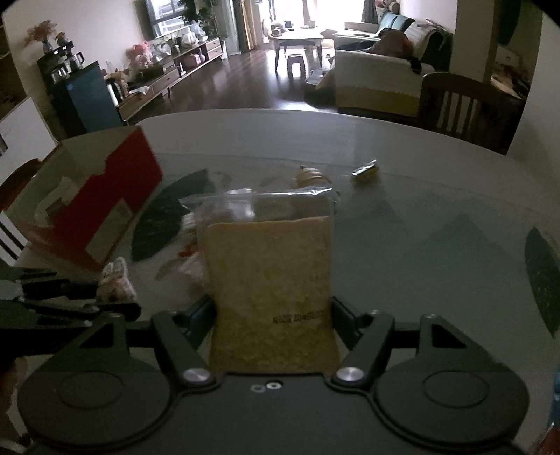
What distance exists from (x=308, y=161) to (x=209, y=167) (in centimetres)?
15.8

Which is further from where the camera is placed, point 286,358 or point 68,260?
point 68,260

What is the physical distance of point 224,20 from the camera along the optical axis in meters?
2.865

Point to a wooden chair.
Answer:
(462,105)

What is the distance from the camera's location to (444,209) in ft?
0.916

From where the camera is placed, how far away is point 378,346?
0.215ft

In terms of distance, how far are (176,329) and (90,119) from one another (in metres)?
2.297

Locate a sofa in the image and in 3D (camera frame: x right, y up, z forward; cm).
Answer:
(378,81), at (66.8, 100.3, 132.4)

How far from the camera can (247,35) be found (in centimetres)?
323.0

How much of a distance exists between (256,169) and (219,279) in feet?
0.923

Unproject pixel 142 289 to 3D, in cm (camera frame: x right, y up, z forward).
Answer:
(-15.6, -6.2, 26.8)

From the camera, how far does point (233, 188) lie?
0.352 m

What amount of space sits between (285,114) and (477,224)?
15.46 inches

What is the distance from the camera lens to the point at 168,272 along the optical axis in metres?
0.282

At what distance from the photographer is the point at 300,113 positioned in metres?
0.464

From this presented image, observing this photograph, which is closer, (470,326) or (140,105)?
(470,326)

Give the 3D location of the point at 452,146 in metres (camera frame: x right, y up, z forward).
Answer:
(0.319, 0.162, 0.357)

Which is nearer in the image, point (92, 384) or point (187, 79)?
point (92, 384)

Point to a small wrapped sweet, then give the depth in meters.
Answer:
(366, 170), 0.327 meters

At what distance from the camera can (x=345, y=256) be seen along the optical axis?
262 mm
